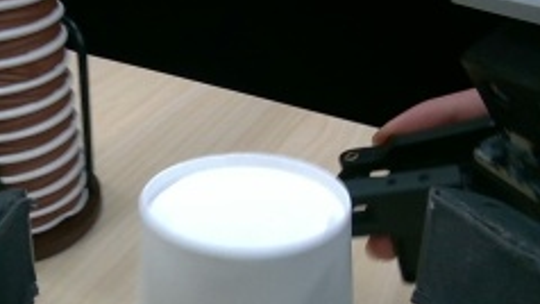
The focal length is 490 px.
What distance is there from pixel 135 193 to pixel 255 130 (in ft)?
0.424

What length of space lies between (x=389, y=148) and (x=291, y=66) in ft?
2.731

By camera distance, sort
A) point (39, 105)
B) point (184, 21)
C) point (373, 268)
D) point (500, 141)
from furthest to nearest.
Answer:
point (184, 21) → point (373, 268) → point (39, 105) → point (500, 141)

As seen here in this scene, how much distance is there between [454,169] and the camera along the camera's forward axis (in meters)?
0.177

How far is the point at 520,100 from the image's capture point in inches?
5.75

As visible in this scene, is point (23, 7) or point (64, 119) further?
point (64, 119)

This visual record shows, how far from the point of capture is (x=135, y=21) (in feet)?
4.194

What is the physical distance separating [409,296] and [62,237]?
0.699 ft

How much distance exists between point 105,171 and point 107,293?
0.401ft

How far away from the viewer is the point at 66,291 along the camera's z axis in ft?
0.892

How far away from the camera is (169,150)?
400 millimetres

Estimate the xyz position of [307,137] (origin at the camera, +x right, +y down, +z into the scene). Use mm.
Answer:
(30, -12, 431)

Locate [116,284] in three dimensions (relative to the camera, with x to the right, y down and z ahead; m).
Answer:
(-0.091, 0.079, 0.281)

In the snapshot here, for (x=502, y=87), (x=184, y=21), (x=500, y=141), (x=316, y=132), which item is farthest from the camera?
(x=184, y=21)

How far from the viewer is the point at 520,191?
151mm

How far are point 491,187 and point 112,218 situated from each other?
9.59 inches

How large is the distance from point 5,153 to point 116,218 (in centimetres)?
9.8

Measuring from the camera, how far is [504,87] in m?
0.149

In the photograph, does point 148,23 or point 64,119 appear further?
point 148,23

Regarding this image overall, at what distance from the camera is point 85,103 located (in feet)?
0.972

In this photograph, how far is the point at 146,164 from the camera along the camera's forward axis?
382mm

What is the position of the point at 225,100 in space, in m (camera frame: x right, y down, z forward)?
(-0.044, -0.049, 0.476)

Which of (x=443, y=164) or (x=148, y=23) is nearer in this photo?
(x=443, y=164)
